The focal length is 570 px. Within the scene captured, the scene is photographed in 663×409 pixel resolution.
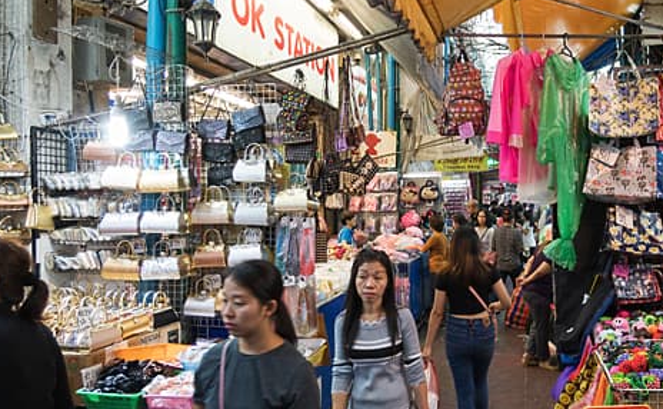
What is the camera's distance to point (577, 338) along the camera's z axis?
4279 millimetres

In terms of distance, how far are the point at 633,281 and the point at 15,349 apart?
3.69 meters

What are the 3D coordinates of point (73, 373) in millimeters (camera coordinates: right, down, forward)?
(-1590, 1092, 3917)

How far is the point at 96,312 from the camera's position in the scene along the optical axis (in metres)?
4.53

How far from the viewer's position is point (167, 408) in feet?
11.3

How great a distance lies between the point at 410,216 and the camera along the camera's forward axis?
436 inches

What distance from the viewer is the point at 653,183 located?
3686mm

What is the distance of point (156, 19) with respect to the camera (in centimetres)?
555

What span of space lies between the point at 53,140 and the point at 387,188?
6.04 metres

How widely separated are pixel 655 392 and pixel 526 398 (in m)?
3.28

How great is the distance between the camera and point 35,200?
5.62 m

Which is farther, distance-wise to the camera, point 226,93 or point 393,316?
point 226,93

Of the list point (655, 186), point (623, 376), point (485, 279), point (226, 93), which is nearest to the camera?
point (623, 376)

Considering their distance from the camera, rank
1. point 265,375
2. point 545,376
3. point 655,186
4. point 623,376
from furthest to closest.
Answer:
1. point 545,376
2. point 655,186
3. point 623,376
4. point 265,375

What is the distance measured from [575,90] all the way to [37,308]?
360cm

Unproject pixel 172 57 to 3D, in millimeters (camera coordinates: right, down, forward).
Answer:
(-1266, -1196, 5191)

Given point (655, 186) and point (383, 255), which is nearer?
point (383, 255)

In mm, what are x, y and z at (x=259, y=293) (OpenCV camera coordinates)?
(-256, 344, 2225)

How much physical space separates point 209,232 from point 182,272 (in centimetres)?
41

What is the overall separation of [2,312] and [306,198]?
2627 mm

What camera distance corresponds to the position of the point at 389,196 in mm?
10654

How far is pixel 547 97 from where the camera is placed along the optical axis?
13.4 ft

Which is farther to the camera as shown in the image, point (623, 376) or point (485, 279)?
point (485, 279)
